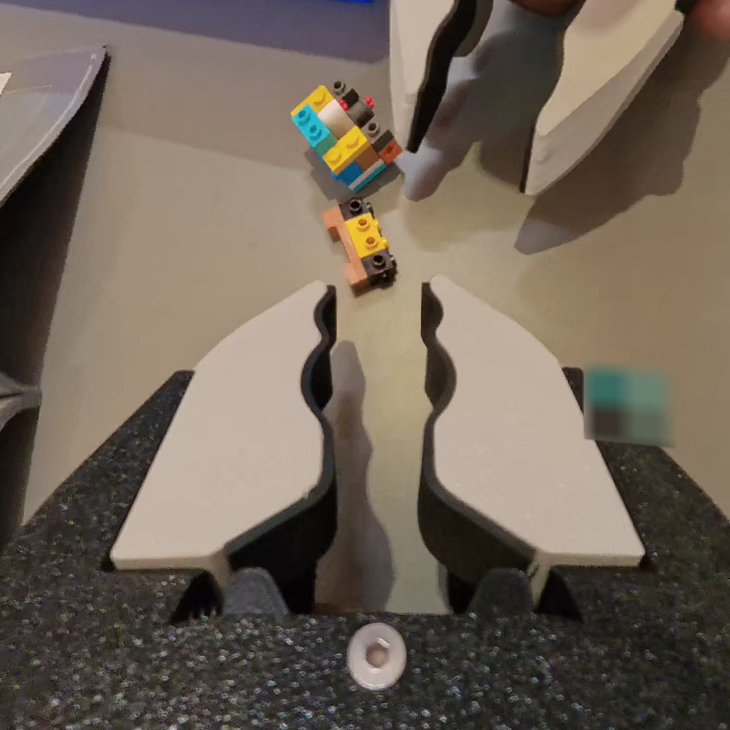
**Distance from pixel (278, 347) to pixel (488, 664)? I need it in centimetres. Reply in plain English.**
Taking depth into account, pixel (488, 664) and pixel (278, 347) are 6.7 centimetres apart.

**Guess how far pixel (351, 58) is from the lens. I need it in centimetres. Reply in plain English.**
Pixel (351, 58) lies at roughly 20.2 centimetres from the camera.

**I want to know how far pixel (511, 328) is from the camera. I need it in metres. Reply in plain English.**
Seen from the camera, pixel (511, 328) lies at a depth of 0.105 metres.

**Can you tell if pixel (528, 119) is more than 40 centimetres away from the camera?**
nope

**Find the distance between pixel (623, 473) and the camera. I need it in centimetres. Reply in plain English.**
From where the picture was taken, pixel (623, 473) is about 7.4 centimetres away.

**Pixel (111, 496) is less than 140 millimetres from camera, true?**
yep

